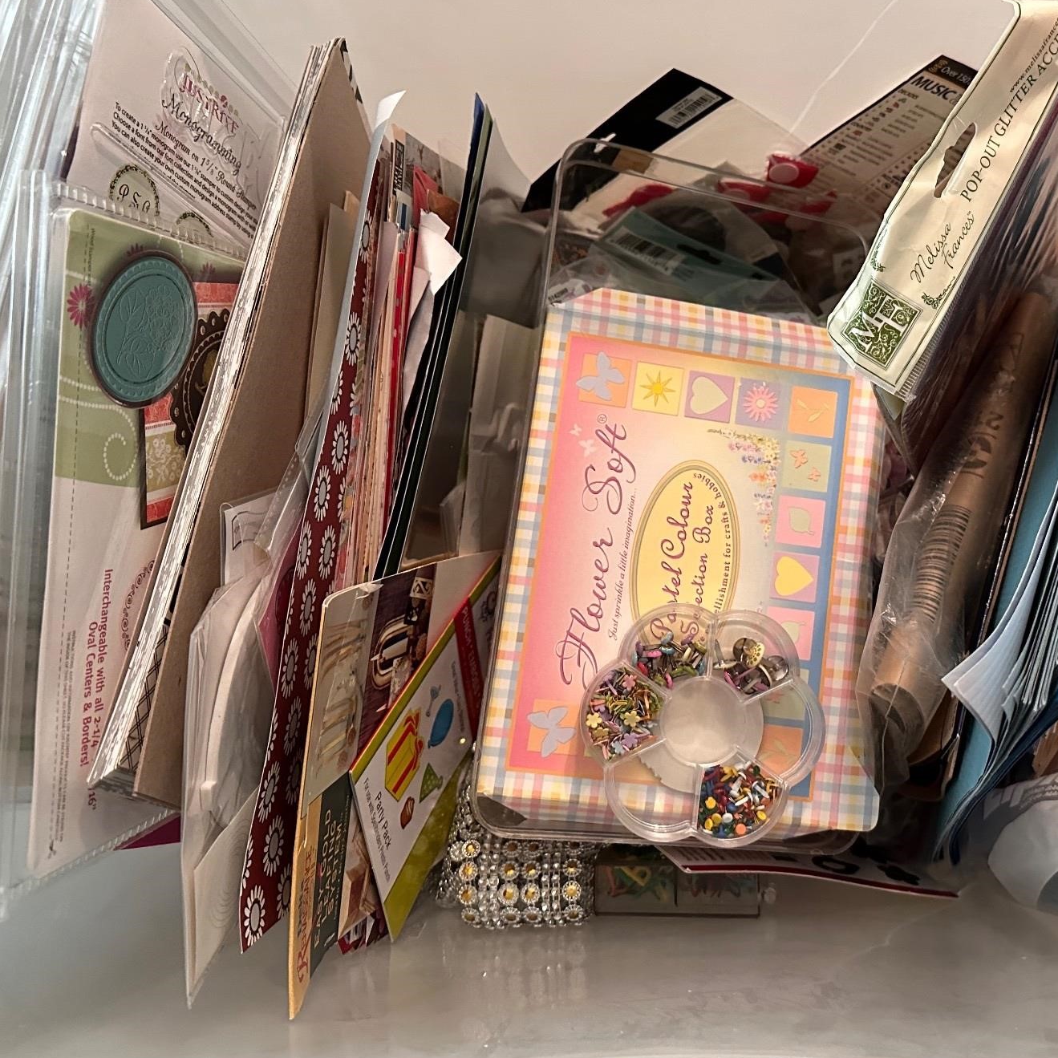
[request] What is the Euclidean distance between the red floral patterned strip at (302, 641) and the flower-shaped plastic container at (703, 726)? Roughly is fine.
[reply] It comes to 143 millimetres.
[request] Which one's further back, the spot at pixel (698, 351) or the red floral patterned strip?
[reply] Looks like the spot at pixel (698, 351).
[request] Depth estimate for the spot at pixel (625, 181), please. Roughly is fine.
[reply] Depth: 538 millimetres.
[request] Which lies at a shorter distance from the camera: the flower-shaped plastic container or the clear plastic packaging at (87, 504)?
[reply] The clear plastic packaging is the nearer one.
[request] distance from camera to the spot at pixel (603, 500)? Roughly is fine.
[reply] Roughly 472 millimetres.
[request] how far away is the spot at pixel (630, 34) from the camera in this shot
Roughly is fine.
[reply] The depth is 551 millimetres.
